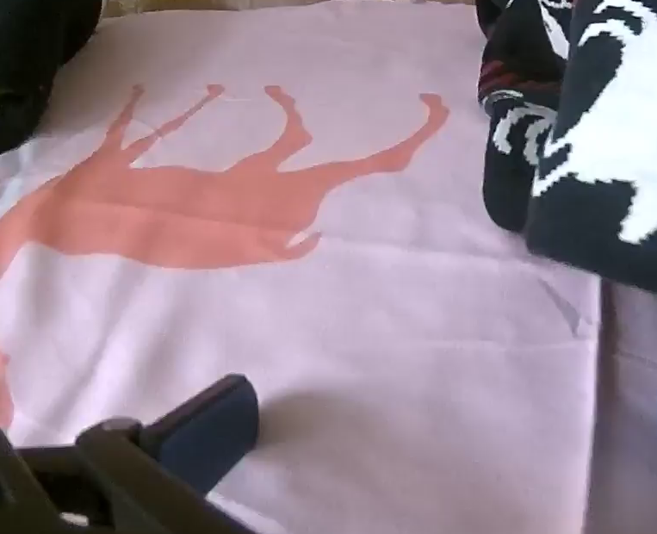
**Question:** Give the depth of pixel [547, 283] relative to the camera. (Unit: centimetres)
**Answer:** 17.8 cm

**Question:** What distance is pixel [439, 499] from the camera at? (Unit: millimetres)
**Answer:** 135 mm

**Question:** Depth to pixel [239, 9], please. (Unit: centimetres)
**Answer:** 41.3 cm

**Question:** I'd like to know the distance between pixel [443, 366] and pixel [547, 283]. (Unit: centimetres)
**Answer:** 4.3 cm

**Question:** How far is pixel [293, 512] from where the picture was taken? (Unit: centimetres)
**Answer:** 13.7 cm

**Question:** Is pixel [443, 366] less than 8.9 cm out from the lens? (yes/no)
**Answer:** no

